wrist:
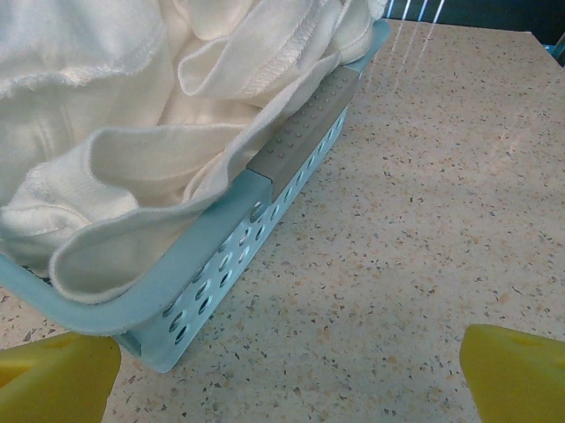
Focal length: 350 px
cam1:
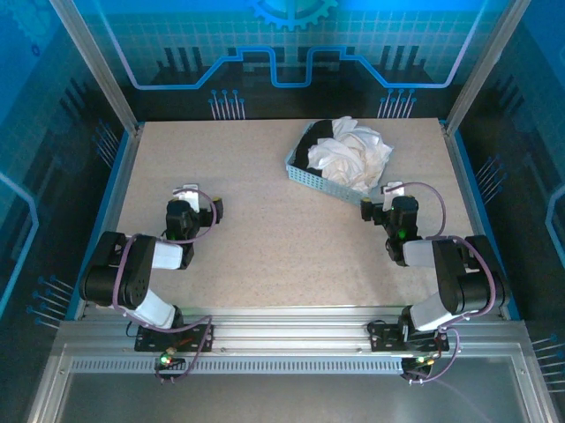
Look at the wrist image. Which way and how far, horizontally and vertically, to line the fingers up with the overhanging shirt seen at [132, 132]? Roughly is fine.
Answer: 5 centimetres to the left, then 5 centimetres up
